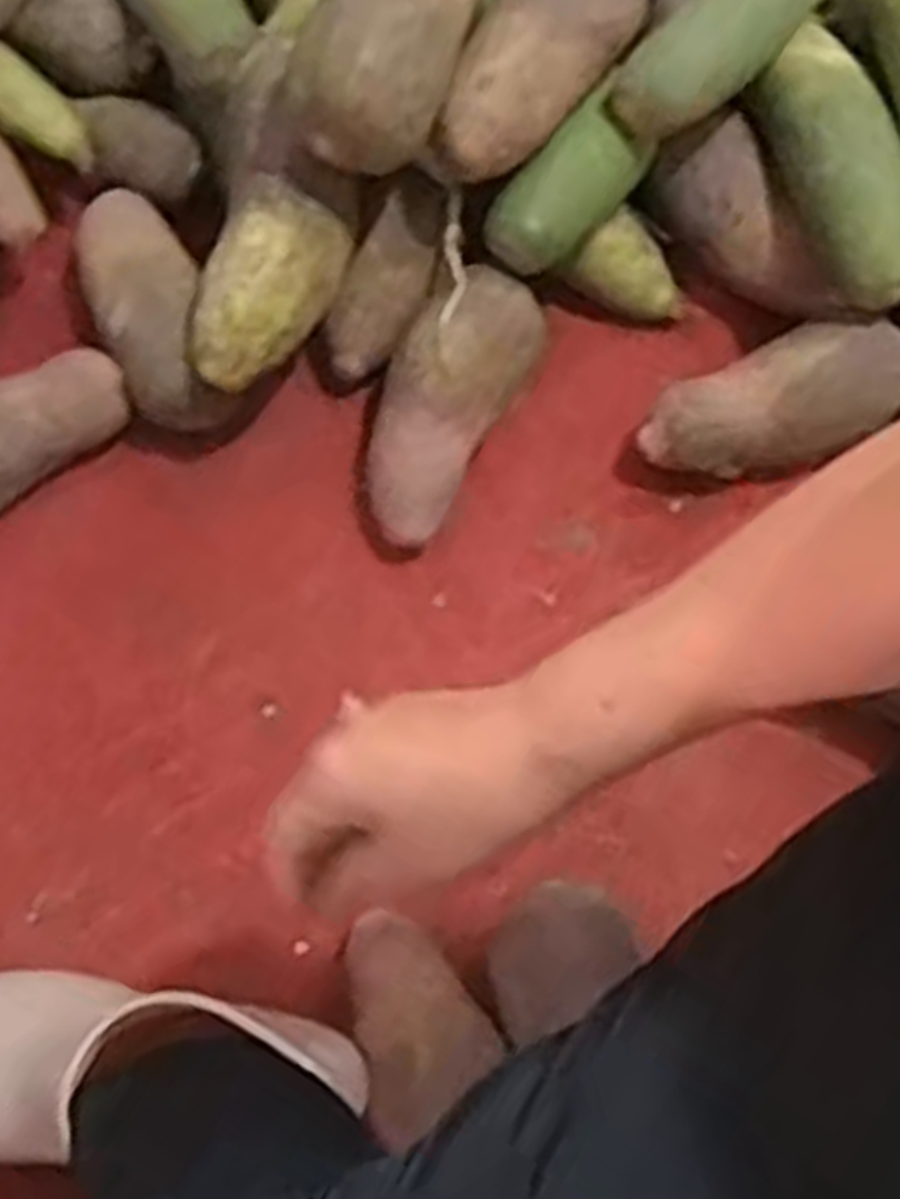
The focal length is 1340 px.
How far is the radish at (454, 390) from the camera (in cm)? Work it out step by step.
Endpoints: (529, 287), (380, 539)
Actual span ~ 16.4 cm
Apparent span = sqrt((529 - 380)**2 + (539 - 287)**2) = 293 px
Depth = focal length * actual span / apparent span = 1340 * 16.4 / 293 = 75.0 cm
